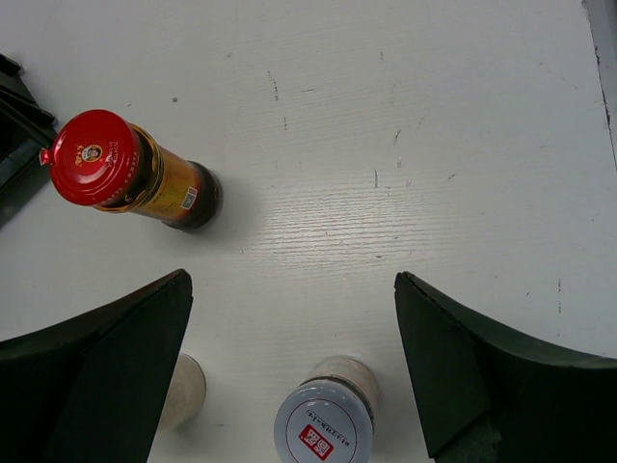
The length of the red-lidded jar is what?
14.0 cm or so.
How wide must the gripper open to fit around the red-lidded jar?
Close to 5.8 cm.
